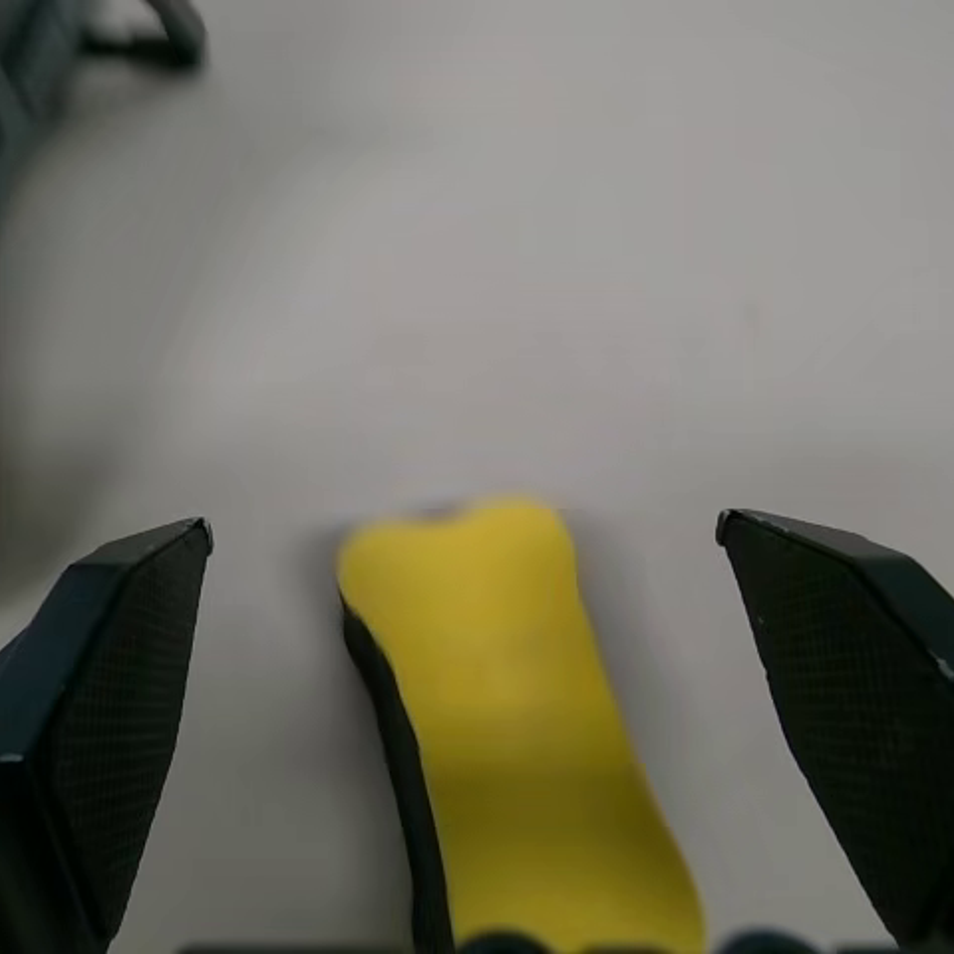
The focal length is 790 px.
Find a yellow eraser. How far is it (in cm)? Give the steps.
Location: (521, 716)
Edges: (423, 775), (618, 712)
Apparent span = √((618 − 423)² + (775 − 712)²) = 205 px
Actual span ≈ 3.4 cm
Depth = focal length × actual span / apparent span = 790 × 3.4 / 205 = 13.1 cm
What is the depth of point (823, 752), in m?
0.082
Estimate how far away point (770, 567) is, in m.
0.093
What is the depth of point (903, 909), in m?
0.069
